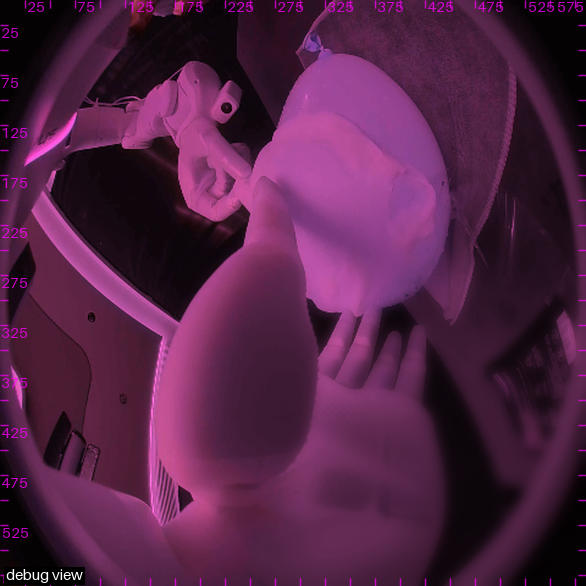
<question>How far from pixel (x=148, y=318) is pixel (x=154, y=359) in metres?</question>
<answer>0.3 m.</answer>
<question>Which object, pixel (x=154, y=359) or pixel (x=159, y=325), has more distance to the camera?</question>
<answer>Pixel (x=159, y=325).</answer>
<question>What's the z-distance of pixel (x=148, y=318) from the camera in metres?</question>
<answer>1.2 m.</answer>
